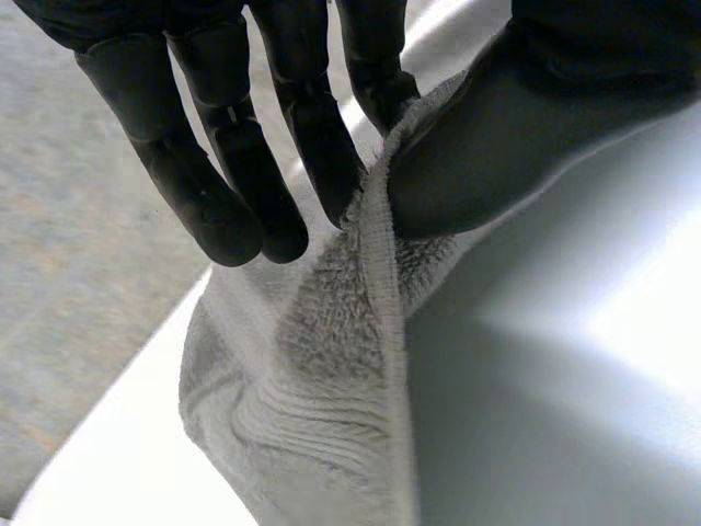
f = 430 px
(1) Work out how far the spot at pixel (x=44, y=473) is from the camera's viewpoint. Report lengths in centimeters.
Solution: 49.1 centimeters
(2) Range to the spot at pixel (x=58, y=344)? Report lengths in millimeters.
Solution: 492 millimeters
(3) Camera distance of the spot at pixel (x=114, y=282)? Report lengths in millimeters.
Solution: 512 millimeters
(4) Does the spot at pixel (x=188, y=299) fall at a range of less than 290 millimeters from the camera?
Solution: no
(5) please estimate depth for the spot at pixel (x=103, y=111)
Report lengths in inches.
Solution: 18.9 inches
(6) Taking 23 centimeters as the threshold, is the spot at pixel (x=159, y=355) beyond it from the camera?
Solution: yes
